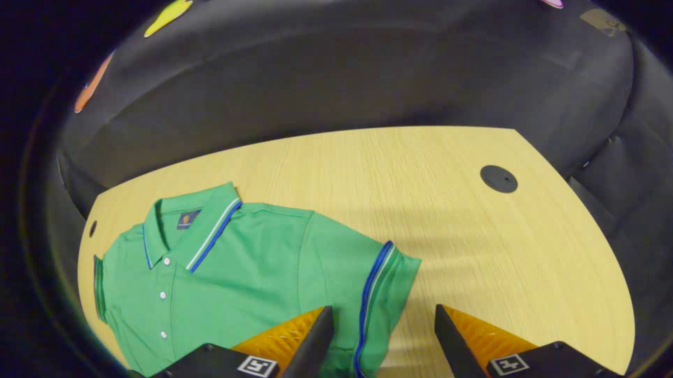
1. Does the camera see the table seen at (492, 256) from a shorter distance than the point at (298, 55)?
yes
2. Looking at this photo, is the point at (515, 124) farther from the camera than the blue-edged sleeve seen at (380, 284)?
yes
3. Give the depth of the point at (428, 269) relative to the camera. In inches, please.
about 6.4 in
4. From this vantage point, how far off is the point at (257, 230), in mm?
about 215 mm
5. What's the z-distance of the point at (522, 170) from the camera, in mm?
about 239 mm
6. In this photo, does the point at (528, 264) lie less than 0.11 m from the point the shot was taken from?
no
